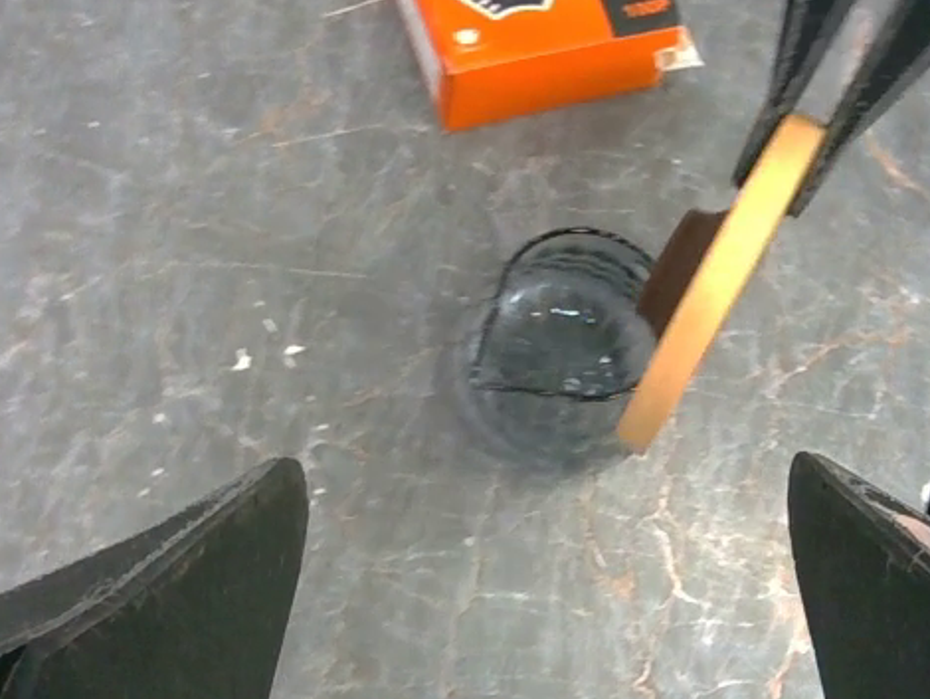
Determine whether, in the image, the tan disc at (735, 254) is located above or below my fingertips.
above
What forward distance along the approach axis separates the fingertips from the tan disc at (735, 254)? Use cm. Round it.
8
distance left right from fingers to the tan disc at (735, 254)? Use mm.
right by 49
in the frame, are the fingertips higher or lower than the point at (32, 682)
higher
